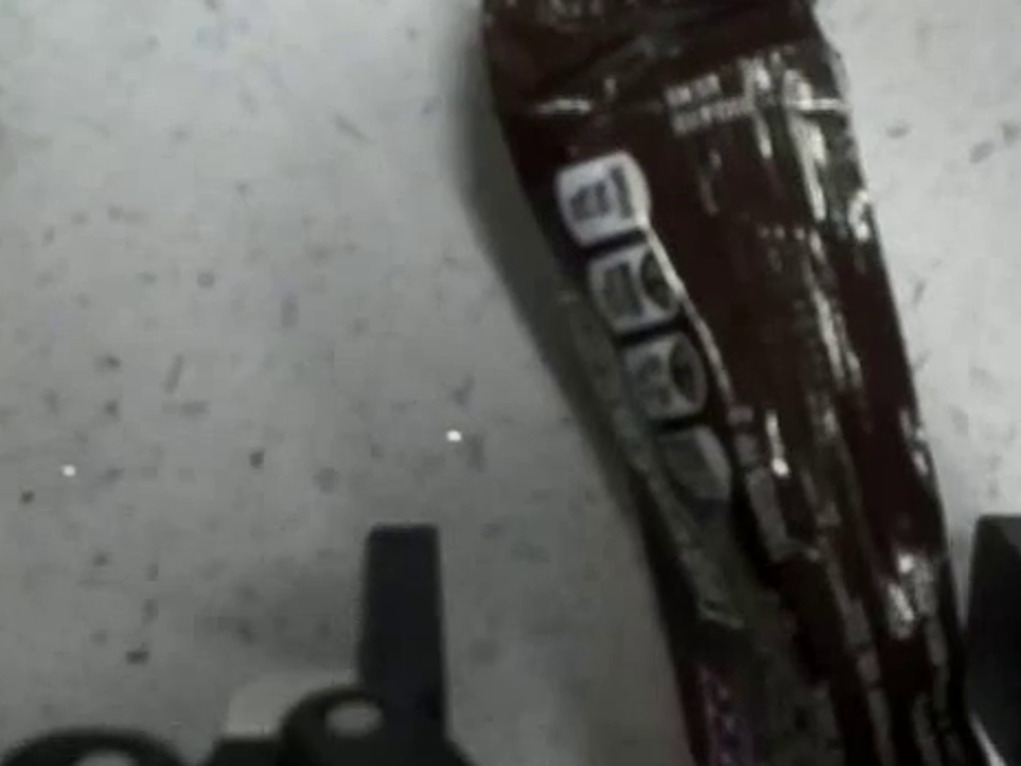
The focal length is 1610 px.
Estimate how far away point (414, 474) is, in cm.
17.2
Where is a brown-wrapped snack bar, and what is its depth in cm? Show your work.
Position in the image: (654, 47)
Opposite edges: (631, 473), (914, 408)
Apparent span = sqrt((914 - 631)^2 + (473 - 408)^2) = 290 px
Real span ≈ 2.7 cm
Distance = focal length * real span / apparent span = 1610 * 2.7 / 290 = 15.0 cm
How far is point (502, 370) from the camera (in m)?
0.17
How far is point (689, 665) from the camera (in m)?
0.16
